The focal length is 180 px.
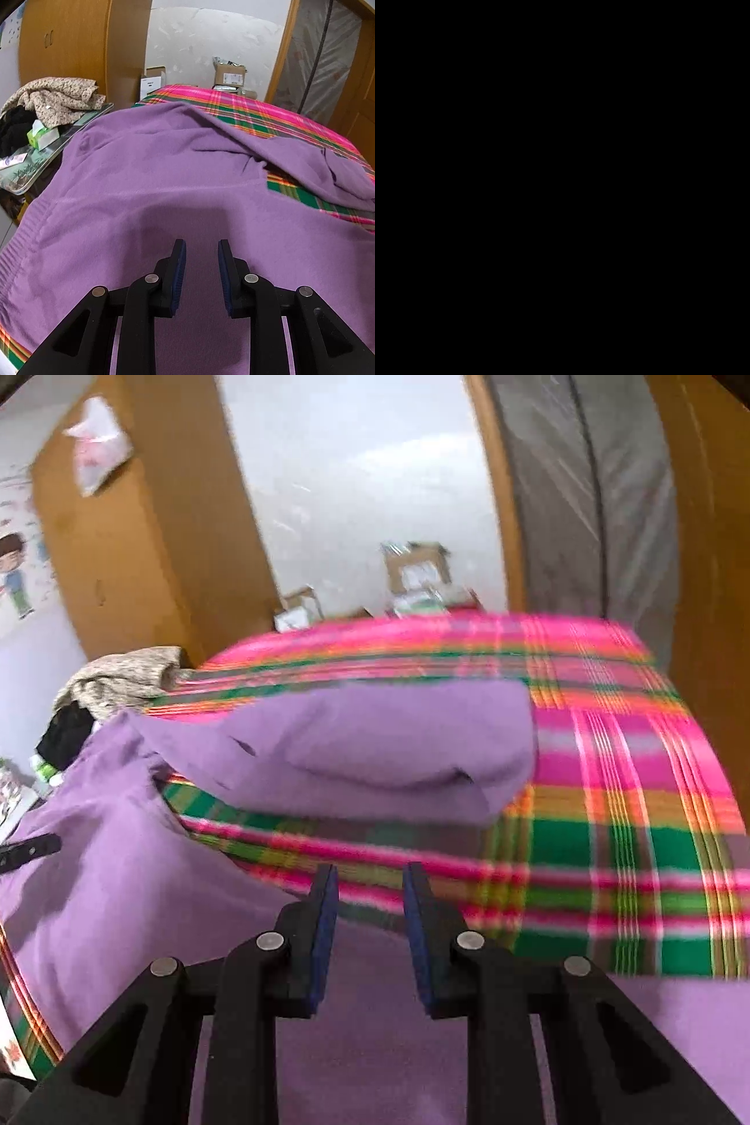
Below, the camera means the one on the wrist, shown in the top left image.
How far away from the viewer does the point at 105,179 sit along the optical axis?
17.5 cm

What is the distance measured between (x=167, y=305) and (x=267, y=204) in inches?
6.23

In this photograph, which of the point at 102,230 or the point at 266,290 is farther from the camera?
the point at 102,230

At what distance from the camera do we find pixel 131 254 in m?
0.129

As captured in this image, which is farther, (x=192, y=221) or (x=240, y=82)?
(x=240, y=82)

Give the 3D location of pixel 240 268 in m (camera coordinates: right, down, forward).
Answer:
(0.028, 0.042, 0.084)

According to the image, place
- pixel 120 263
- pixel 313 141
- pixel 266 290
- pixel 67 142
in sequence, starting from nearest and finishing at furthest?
pixel 266 290
pixel 120 263
pixel 313 141
pixel 67 142

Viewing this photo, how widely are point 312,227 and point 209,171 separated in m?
0.141

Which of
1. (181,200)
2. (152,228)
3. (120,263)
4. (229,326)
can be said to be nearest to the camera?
(229,326)

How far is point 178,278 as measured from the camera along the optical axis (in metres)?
0.082

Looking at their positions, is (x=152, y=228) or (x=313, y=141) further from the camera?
(x=313, y=141)

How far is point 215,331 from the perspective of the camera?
0.313ft

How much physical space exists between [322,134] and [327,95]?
4.562 ft

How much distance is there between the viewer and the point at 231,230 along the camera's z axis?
0.523ft

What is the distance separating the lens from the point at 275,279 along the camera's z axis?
0.127m

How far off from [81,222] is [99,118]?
0.588ft

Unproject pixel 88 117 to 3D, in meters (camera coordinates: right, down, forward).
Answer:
(-0.419, -0.294, 0.619)

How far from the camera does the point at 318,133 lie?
434 mm

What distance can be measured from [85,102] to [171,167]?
650 millimetres

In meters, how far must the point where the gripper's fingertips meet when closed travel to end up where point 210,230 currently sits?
0.030

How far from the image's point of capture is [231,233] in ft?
0.516

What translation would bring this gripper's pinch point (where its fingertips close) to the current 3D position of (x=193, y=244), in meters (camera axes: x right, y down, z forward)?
(-0.007, 0.006, 0.018)

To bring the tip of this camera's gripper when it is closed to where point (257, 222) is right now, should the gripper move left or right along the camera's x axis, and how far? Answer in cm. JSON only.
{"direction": "right", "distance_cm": 5.9}

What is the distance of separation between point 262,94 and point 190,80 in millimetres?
547

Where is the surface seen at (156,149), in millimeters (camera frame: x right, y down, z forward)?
(-38, -46, 213)

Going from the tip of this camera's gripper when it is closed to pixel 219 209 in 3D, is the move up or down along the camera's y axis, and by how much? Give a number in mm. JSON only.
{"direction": "up", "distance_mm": 21}

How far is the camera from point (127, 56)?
32.57 inches
